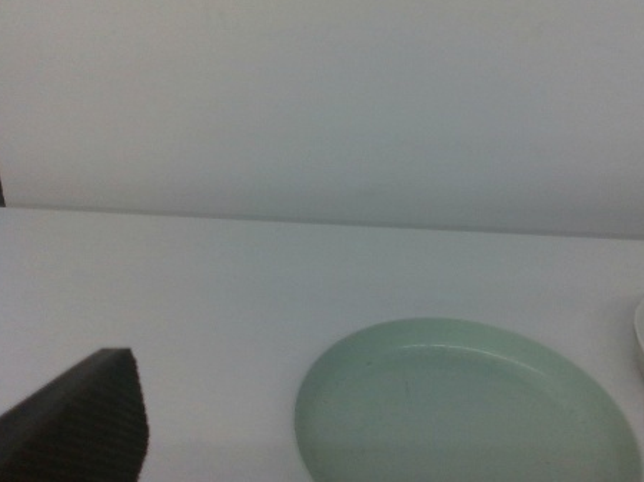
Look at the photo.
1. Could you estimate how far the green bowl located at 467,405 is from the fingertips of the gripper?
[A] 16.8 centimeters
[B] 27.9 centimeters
B
